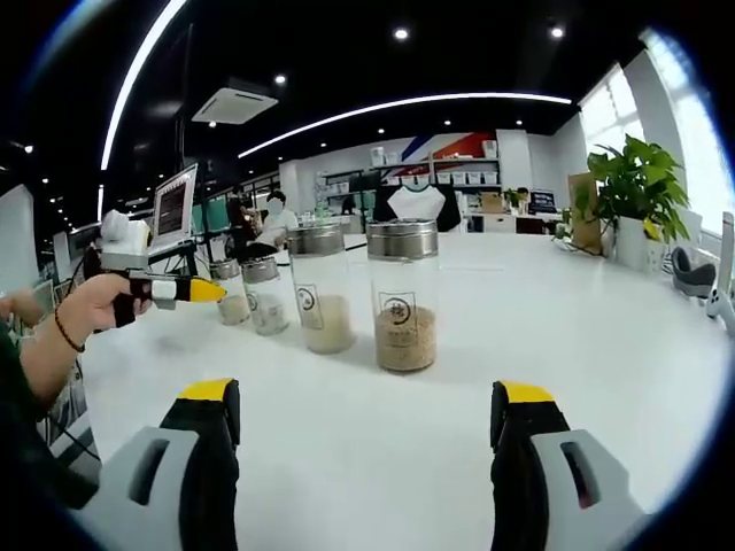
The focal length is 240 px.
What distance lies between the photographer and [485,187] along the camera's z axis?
4.210 metres

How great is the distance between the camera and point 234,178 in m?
1.932

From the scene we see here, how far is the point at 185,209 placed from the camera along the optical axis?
22.93 inches

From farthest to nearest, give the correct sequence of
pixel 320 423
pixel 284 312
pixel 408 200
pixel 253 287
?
pixel 408 200 > pixel 284 312 > pixel 253 287 > pixel 320 423

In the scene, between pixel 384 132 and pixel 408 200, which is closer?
pixel 408 200

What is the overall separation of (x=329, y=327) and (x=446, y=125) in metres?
5.614

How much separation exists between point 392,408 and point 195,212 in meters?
2.071

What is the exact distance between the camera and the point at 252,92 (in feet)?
6.706

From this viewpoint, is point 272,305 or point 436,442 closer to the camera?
point 436,442

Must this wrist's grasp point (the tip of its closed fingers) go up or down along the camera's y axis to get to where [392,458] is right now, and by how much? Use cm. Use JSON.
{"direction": "down", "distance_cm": 5.1}

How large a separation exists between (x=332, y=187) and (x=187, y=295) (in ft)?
18.553

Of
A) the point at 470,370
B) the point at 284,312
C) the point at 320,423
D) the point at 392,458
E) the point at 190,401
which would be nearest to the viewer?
the point at 190,401

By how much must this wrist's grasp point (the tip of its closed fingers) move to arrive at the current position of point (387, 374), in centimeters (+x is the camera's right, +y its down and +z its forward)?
(0.7, 2.9, 6.2)

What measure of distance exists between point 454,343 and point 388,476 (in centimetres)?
15.1

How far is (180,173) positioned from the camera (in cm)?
59.4

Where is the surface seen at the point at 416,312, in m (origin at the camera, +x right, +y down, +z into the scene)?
(0.037, 0.028, 0.173)

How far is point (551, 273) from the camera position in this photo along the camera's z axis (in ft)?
1.237

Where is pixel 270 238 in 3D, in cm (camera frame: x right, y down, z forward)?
(-109.9, -42.1, 262.9)

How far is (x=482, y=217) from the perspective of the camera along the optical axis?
2455 mm

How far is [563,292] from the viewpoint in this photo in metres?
0.292

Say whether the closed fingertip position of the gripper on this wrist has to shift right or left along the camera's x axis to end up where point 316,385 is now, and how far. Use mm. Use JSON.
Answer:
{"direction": "left", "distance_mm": 52}

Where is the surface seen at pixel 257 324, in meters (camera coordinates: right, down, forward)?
(-0.130, 0.060, 0.268)

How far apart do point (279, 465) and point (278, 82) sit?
319.1 cm

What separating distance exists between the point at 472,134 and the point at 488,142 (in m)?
0.443

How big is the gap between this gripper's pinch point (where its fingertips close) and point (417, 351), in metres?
0.062

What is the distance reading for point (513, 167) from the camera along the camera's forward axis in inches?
153.60

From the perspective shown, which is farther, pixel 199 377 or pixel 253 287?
pixel 253 287
